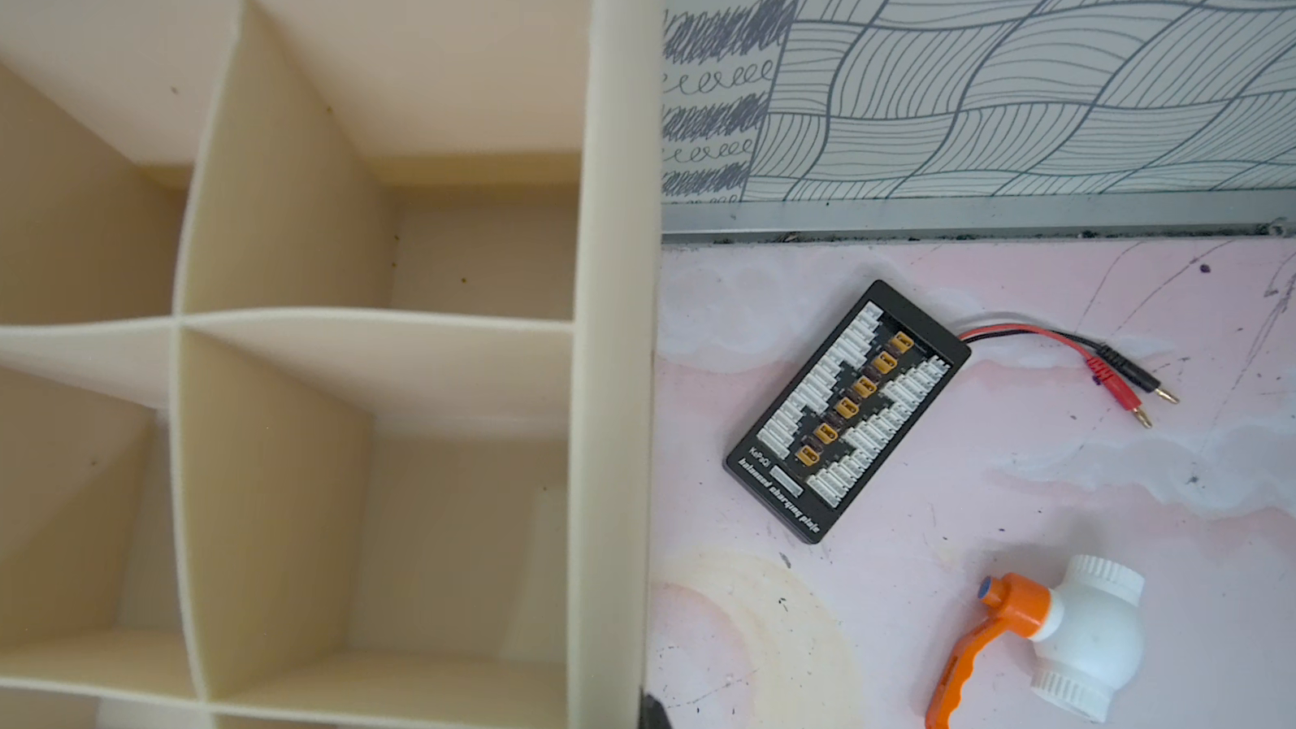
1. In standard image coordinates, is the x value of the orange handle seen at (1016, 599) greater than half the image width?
yes
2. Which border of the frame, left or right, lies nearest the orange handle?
right
